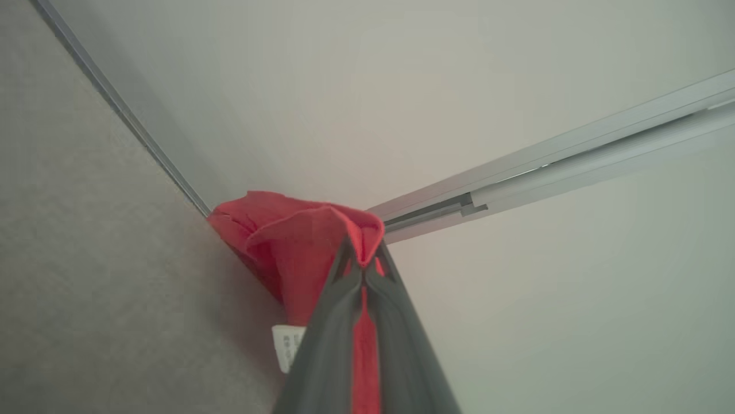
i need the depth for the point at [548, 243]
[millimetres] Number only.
355
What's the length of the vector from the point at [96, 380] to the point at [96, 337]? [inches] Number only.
0.7
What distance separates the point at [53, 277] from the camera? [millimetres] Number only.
117
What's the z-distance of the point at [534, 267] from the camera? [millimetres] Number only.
377
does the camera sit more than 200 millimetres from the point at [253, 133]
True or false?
true
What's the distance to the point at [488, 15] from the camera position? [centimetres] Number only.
25.4
